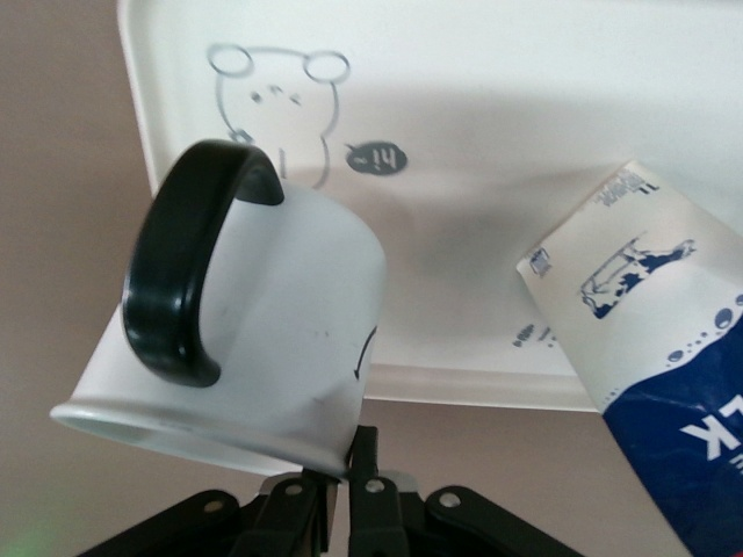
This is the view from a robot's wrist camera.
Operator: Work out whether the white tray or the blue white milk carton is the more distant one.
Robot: white tray
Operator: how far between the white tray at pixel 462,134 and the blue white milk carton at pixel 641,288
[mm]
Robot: 101
